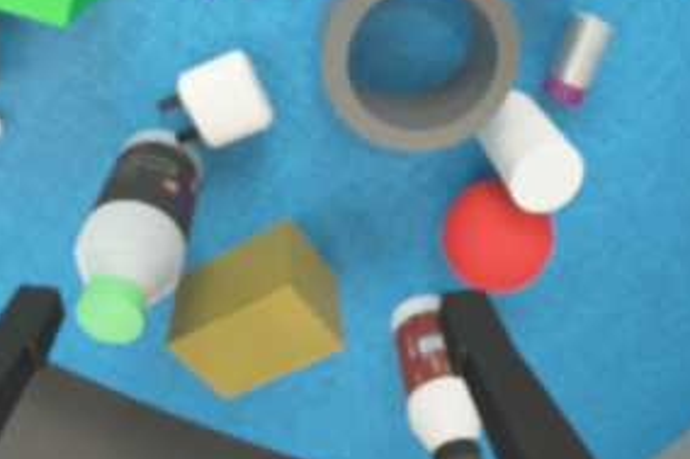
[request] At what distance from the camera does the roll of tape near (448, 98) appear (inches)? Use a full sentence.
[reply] Measured from the camera, the roll of tape is 12.7 inches away.
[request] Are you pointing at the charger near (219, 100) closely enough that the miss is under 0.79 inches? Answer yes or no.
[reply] no
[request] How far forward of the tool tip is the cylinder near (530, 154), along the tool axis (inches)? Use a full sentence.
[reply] For the fingertips to be even with the cylinder near (530, 154), the arm must advance 5.6 inches.
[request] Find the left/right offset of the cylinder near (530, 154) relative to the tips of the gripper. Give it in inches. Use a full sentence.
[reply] Measured sideways from the fingers, the position of the cylinder near (530, 154) is 5.2 inches to the right.
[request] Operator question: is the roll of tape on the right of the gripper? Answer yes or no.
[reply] yes
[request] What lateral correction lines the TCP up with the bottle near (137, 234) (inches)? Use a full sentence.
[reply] Measured sideways from the fingers, the position of the bottle near (137, 234) is 2.3 inches to the left.
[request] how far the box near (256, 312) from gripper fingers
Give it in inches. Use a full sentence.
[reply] The straight-line distance between the gripper tips and the box near (256, 312) is 7.7 inches.
